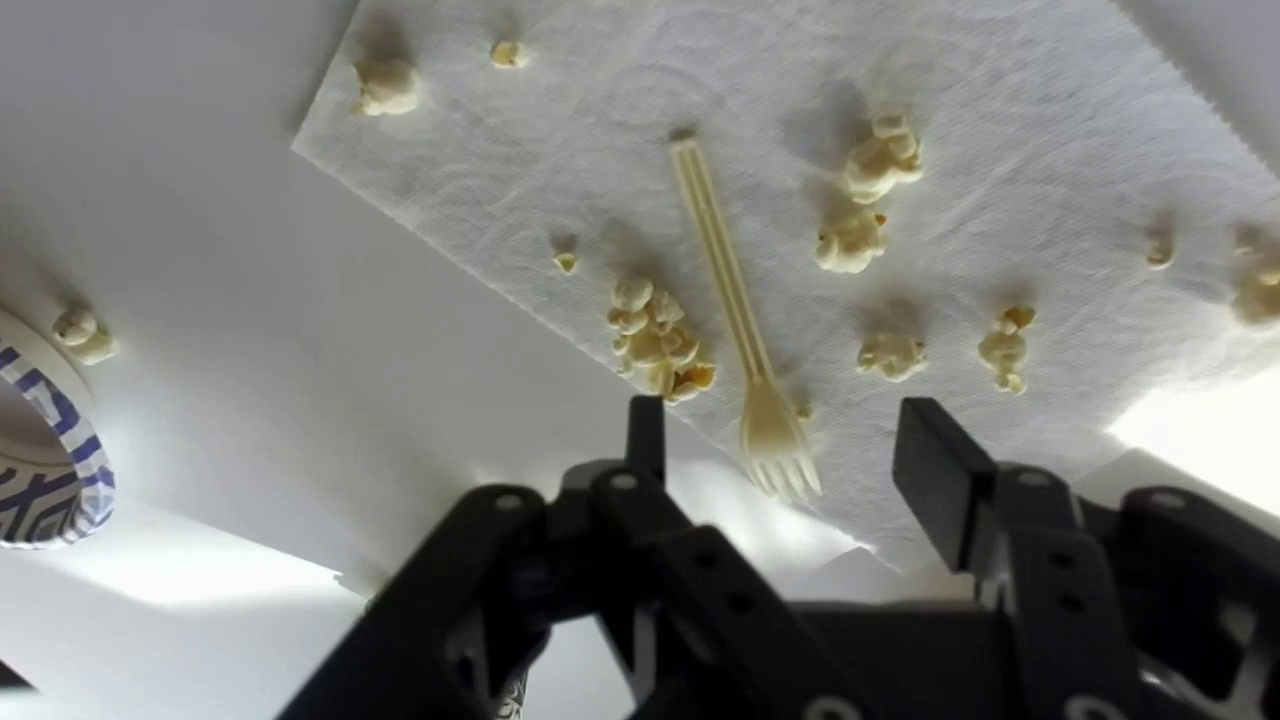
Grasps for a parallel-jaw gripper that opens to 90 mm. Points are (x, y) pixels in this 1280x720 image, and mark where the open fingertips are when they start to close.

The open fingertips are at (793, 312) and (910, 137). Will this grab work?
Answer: No

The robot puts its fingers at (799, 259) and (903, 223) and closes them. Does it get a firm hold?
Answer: Yes

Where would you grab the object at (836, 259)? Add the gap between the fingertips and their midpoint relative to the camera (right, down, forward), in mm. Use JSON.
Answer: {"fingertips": [[751, 261], [955, 221]], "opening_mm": 60, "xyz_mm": [62, -37, 221]}

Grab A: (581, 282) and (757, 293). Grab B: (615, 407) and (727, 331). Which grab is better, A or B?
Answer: B

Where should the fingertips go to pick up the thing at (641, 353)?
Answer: [[556, 330], [767, 348]]

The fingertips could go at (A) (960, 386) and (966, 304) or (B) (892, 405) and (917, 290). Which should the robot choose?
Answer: B

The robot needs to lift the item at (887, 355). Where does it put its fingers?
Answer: [[887, 388], [897, 309]]

